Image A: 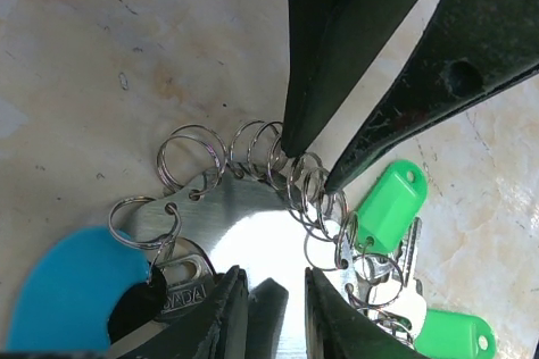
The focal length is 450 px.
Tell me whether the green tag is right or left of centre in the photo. right
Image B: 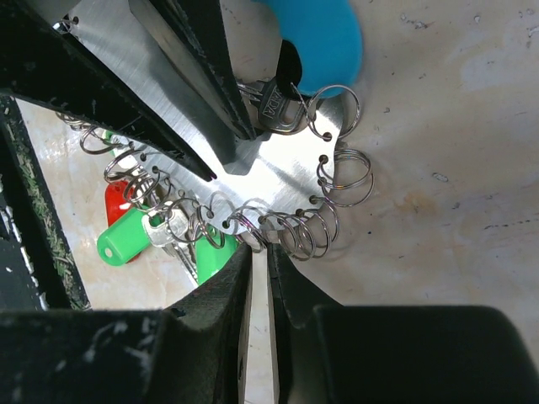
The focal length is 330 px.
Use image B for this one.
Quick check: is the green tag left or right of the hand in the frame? left
